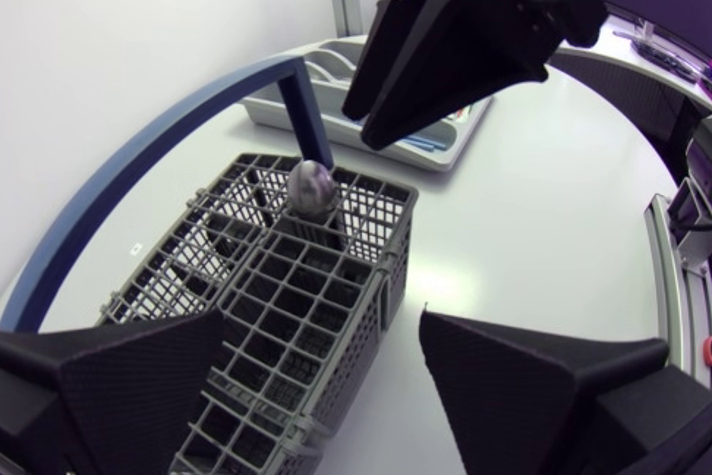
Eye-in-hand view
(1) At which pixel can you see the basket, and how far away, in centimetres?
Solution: (267, 318), 17 centimetres
